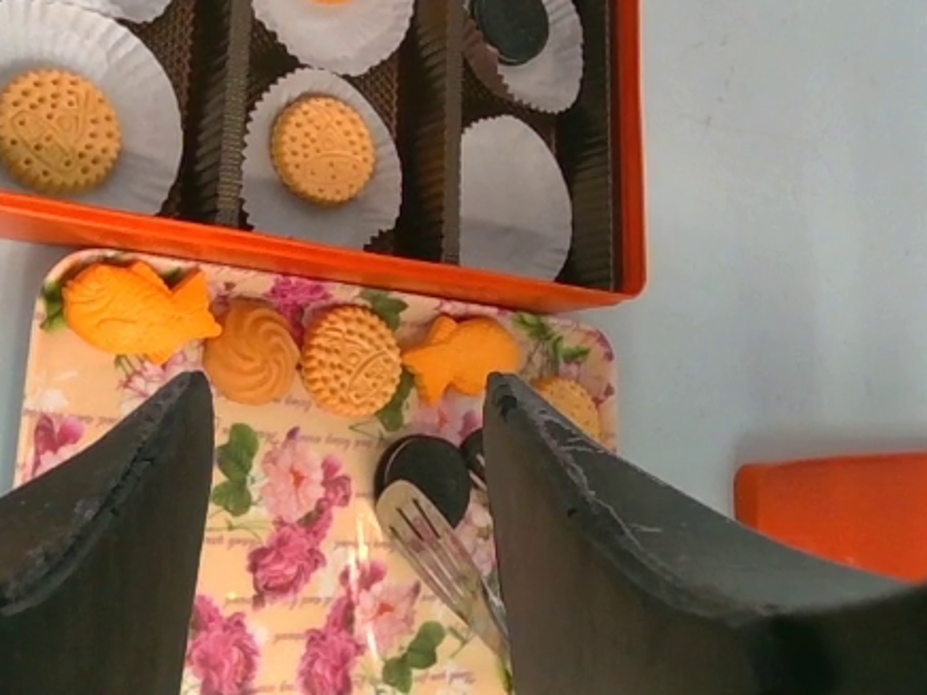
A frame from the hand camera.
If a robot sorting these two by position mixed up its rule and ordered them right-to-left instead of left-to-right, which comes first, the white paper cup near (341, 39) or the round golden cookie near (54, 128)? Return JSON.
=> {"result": "the white paper cup"}
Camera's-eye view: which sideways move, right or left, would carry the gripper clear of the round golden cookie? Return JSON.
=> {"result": "right"}
